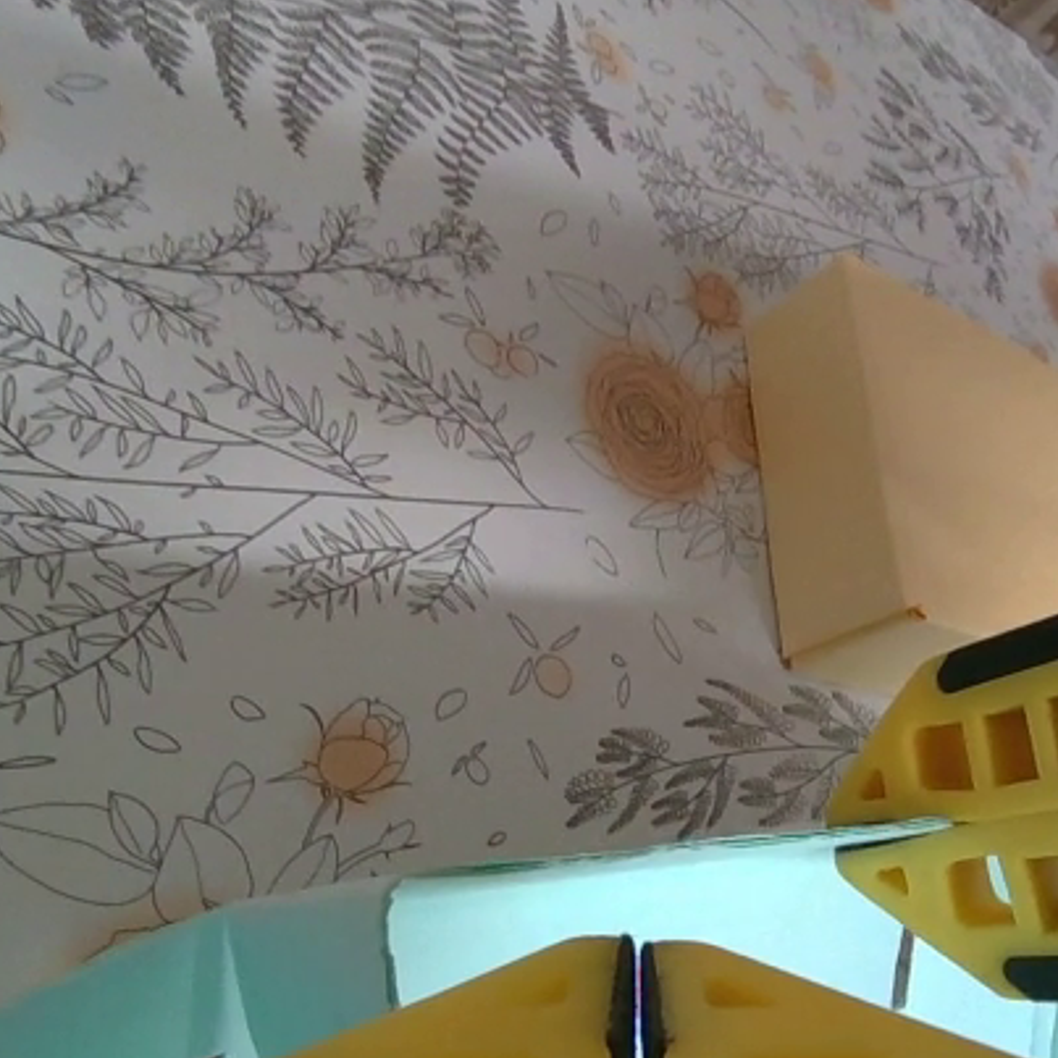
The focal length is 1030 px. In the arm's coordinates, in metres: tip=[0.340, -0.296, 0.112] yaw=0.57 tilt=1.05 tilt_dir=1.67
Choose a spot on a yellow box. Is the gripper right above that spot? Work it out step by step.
Yellow box: at (917, 437)
Where the gripper would land: (268, 1029)
Error right in the picture ≈ 0.130 m
Error up in the picture ≈ 0.139 m
Picture right, in the arm's axes = (cos(yaw), sin(yaw)) = (cos(0.57), sin(0.57)) = (0.842, 0.540)
Picture up, in the arm's axes = (-sin(yaw), cos(yaw)) = (-0.540, 0.842)
Move = error right × picture right + error up × picture up = 0.130 × (0.842, 0.540) + 0.139 × (-0.540, 0.842) = (0.034, 0.187) m
New position = tip + move = (0.340, -0.296) + (0.034, 0.187) = (0.374, -0.109) m
Length of the move = √(0.034² + 0.187²) = 0.190 m
Lined up (within 0.02 m)? 0.190 ≥ 0.02, so no
